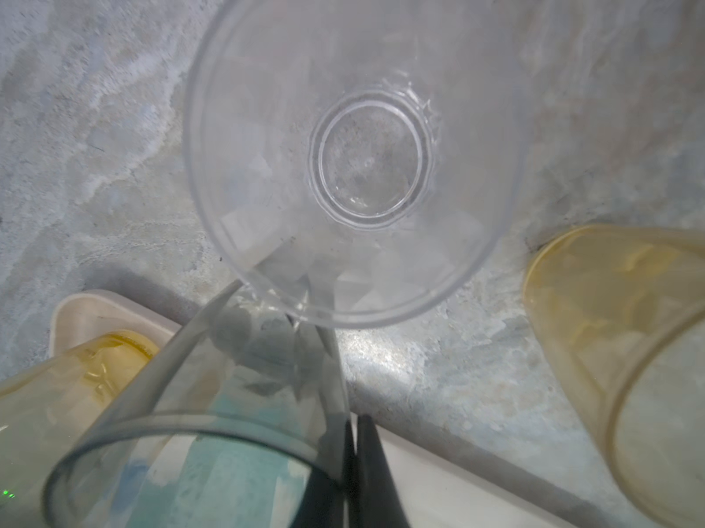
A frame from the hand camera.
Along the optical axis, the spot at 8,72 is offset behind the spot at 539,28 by 37 mm.
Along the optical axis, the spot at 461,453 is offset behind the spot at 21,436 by 64 mm.
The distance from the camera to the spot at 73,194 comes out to 170 mm.
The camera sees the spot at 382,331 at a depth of 165 mm.
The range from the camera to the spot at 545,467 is 175 mm.
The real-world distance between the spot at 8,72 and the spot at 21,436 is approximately 170 mm.
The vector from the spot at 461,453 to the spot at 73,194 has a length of 269 mm.
